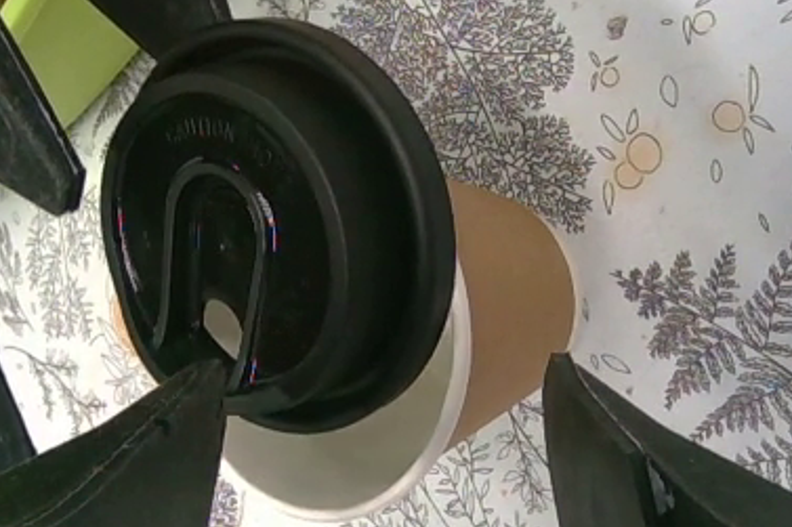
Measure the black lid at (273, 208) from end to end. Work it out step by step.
Real span ≈ 8.1 cm
Edge pixels: (234, 23), (321, 429)
Span in pixels = √((321 - 234)² + (429 - 23)²) = 415 px
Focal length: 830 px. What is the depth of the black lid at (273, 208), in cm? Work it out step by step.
Depth = focal length × real span / span in pixels = 830 × 8.1 / 415 = 16.2 cm
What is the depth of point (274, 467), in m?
0.199
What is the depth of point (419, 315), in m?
0.154
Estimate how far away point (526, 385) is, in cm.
22.2
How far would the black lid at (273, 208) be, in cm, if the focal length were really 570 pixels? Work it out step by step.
Depth = focal length × real span / span in pixels = 570 × 8.1 / 415 = 11.1 cm
